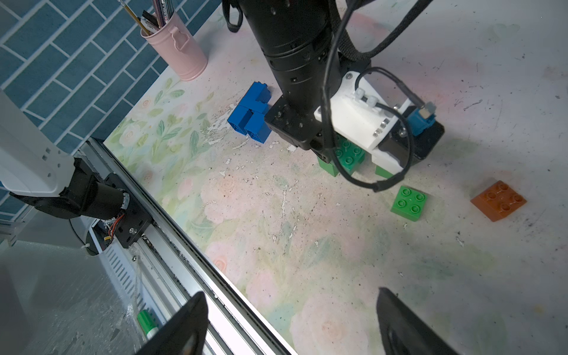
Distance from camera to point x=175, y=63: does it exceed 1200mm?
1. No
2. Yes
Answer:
1
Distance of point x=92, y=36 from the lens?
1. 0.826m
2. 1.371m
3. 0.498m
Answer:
3
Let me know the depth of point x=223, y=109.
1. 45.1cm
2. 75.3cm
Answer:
1
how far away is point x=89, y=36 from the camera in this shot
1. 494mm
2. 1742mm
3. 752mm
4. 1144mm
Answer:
1
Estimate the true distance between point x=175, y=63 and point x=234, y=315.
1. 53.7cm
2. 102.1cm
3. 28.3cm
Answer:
1
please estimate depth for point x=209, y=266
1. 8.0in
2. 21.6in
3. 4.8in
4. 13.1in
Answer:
4
